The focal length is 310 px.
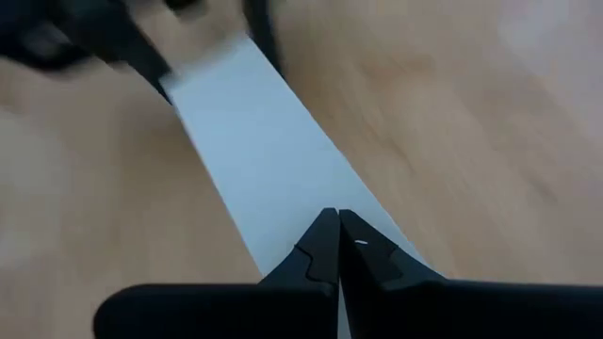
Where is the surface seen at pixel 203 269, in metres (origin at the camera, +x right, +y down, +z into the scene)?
(-0.052, 0.051, 0.157)

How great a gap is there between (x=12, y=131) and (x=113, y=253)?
0.132m

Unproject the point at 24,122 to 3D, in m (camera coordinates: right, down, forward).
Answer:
(-0.199, -0.034, 0.216)

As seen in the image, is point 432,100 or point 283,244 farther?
point 432,100

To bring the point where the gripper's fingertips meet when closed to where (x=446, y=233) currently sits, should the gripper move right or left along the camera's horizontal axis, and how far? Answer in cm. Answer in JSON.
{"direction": "right", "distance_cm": 5.4}

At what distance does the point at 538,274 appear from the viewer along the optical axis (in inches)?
5.02

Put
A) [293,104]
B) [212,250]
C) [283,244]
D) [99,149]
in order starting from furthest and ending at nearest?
1. [99,149]
2. [212,250]
3. [293,104]
4. [283,244]

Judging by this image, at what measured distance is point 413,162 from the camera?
0.154 meters

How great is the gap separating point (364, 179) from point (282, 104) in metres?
0.059

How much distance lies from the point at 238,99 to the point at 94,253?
127mm

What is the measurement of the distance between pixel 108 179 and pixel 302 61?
0.457ft

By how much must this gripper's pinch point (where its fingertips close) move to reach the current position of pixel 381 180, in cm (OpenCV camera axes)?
(2.8, -1.4, 4.5)

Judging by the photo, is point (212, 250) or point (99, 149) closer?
point (212, 250)

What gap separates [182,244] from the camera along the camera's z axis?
0.164 metres

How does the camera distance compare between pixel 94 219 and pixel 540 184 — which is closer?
pixel 540 184

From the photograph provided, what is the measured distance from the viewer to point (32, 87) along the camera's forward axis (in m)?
0.226

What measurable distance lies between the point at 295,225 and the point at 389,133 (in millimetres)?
83

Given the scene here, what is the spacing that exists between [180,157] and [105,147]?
56 millimetres

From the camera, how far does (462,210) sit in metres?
0.142

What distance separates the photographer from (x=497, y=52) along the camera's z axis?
164 millimetres

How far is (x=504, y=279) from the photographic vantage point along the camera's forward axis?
12.9cm

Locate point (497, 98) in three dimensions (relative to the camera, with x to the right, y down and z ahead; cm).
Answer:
(9.9, -3.7, 15.6)

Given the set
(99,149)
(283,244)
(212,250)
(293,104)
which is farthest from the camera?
(99,149)

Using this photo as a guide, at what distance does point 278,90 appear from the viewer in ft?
0.423

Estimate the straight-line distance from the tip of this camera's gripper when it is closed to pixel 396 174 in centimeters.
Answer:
5.9

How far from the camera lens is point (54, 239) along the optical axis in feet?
0.592

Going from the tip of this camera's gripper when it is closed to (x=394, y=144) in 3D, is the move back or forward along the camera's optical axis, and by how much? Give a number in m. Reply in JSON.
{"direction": "forward", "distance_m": 0.050}
